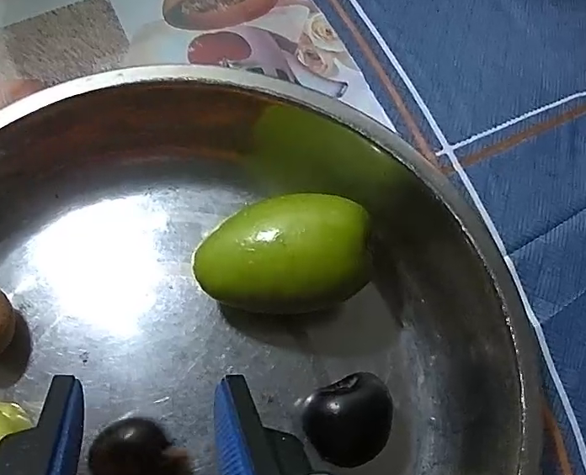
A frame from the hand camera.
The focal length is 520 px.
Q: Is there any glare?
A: Yes, a bright reflection on the metal
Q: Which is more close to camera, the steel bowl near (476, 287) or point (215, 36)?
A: The steel bowl near (476, 287)
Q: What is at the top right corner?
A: Blue fabric with white and orange lines
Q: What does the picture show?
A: A gripper reaches into a round metal dish holding a smooth green fruit and some dark round fruits, set on patterned cloth.
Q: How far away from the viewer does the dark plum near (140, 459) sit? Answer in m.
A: 0.134 meters
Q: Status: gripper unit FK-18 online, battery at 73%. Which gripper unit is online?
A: The gripper unit online is FK-18.
